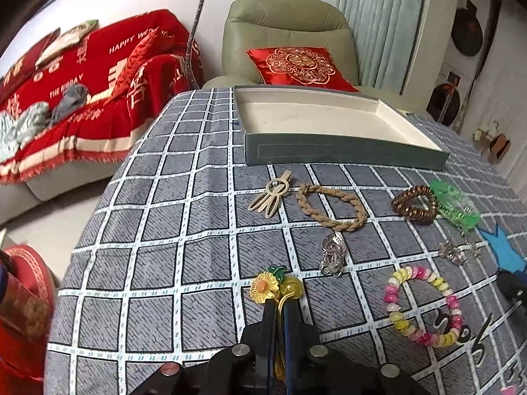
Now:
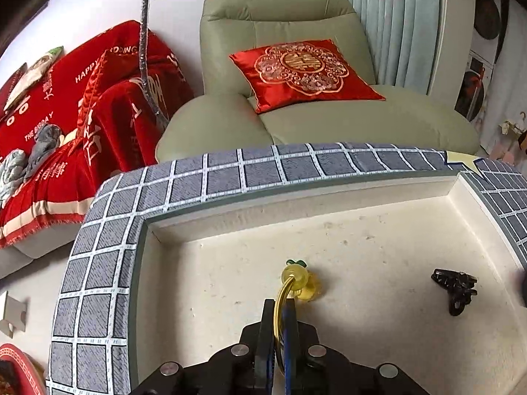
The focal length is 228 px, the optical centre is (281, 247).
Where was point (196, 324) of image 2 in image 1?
[255, 115]
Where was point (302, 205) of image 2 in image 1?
[299, 96]
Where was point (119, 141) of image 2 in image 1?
[160, 95]
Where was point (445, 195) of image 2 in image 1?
[372, 111]
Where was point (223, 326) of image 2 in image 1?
[267, 116]
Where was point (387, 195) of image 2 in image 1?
[337, 101]
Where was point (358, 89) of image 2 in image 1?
[340, 84]
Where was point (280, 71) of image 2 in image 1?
[285, 66]
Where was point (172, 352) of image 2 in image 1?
[244, 119]
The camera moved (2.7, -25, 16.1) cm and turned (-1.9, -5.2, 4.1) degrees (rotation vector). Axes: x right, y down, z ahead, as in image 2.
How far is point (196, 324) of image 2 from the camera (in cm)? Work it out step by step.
In image 1: (255, 115)
Lens distortion: too large to triangulate
Depth by eye ~ 12.8 cm
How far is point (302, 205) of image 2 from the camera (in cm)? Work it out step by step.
In image 1: (299, 96)
Lens distortion: too large to triangulate
Depth by eye ~ 16.4 cm
